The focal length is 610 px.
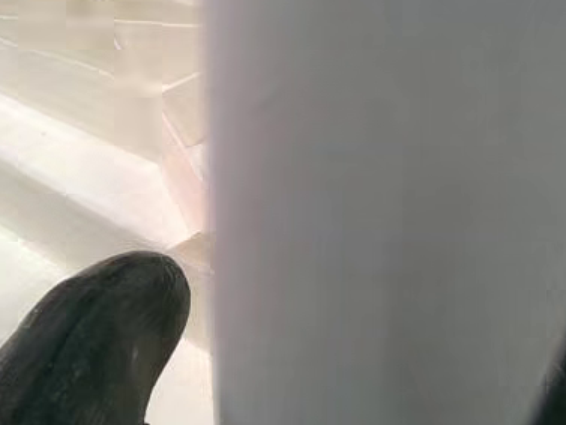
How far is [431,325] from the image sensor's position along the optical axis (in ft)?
0.198

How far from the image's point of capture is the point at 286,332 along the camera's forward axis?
6.5cm

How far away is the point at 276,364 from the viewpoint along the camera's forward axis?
67 millimetres

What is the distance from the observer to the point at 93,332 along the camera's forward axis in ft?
0.225

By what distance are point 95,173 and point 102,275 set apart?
0.157 meters

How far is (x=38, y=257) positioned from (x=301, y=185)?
13.5 cm

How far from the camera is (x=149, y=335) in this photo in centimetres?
7.5

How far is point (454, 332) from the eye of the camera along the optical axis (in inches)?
2.43

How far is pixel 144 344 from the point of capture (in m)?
0.074

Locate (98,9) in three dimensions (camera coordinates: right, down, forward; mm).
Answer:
(-102, -112, 340)

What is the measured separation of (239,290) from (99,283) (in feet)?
0.055

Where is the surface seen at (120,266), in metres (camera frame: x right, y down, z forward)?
(-0.020, 0.007, 0.077)

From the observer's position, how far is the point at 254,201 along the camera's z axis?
65 mm

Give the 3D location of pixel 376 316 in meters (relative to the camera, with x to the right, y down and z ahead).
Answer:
(0.009, 0.010, 0.059)

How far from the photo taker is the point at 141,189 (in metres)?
0.214

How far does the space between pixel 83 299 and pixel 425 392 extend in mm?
39

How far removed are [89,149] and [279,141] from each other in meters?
0.192
